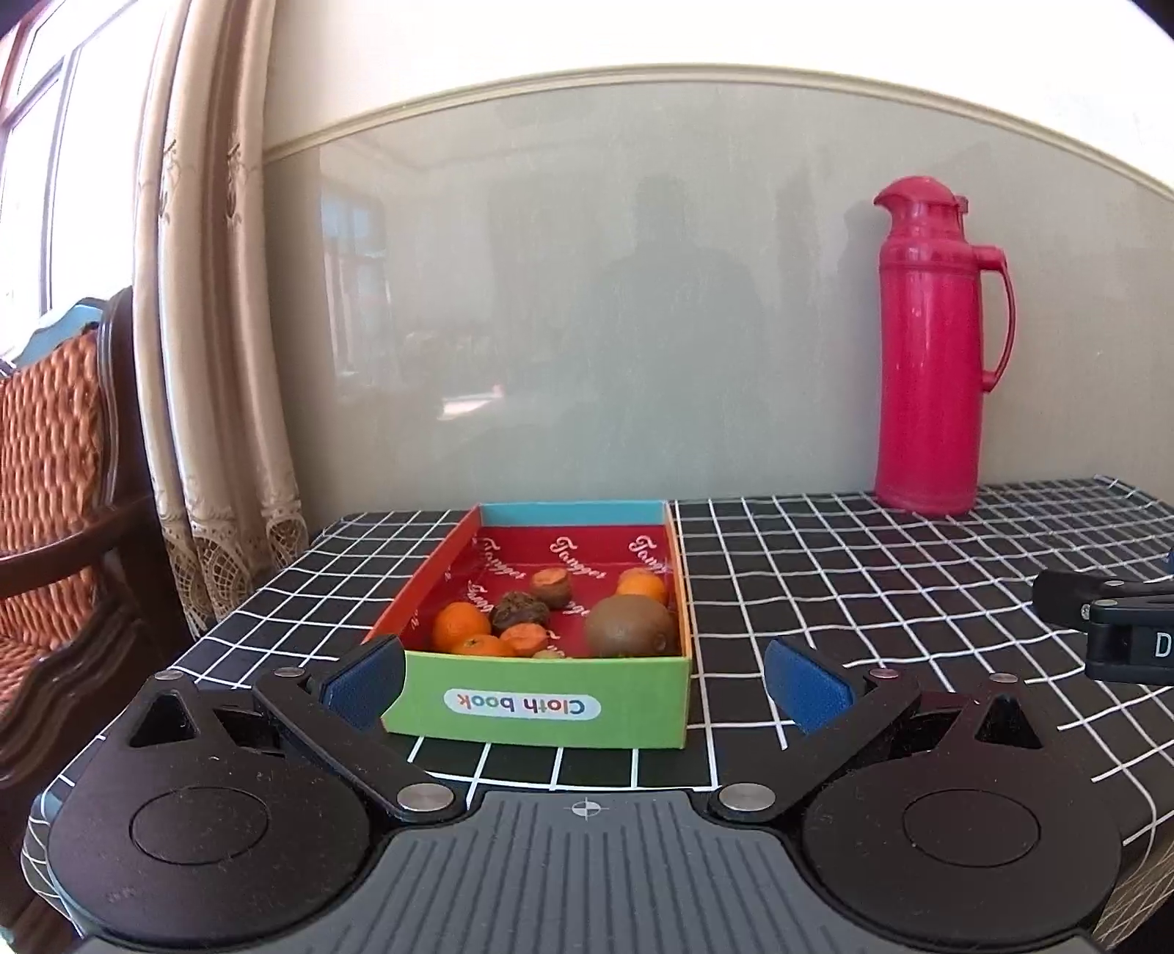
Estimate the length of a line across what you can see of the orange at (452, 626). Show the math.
True size ~ 3.5 cm
Edge pixels: (432, 636), (481, 612)
Apparent size = sqrt((481 - 432)**2 + (636 - 612)**2) = 55 px
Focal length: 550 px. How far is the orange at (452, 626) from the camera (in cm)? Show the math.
Depth = focal length * true size / apparent size = 550 * 3.5 / 55 = 35.0 cm
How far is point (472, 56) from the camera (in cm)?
52.0
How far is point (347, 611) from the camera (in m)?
0.413
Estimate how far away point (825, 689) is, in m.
0.100
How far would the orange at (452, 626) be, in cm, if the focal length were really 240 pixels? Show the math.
Depth = focal length * true size / apparent size = 240 * 3.5 / 55 = 15.3 cm
